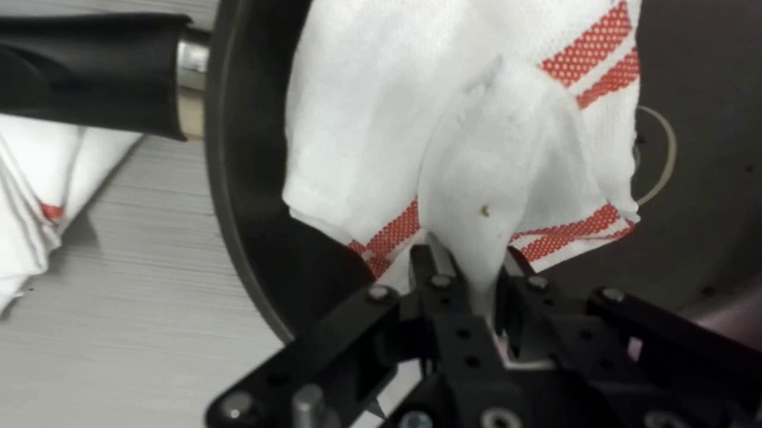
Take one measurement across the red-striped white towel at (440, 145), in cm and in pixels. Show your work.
Real size: about 12.2 cm
Edges: (289, 145), (631, 145)
Apparent size = 631 - 289 = 342 px
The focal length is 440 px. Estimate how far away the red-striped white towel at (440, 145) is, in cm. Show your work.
Distance from the camera = focal length * real size / apparent size = 440 * 12.2 / 342 = 15.7 cm
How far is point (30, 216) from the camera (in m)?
0.20
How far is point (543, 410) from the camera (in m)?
0.09
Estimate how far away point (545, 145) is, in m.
0.14
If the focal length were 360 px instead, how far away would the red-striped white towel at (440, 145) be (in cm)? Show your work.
Distance from the camera = focal length * real size / apparent size = 360 * 12.2 / 342 = 12.8 cm
